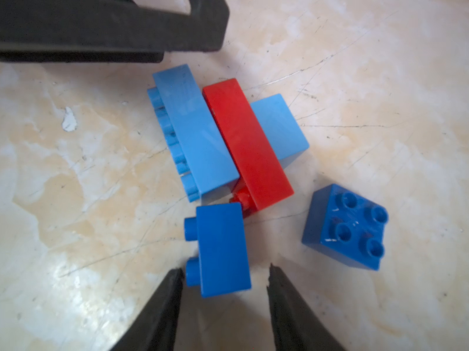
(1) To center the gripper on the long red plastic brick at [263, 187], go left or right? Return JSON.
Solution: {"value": "right"}
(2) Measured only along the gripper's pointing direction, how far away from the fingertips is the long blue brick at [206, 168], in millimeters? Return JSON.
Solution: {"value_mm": 16}
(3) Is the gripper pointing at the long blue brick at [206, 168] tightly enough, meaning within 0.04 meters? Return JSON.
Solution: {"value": false}
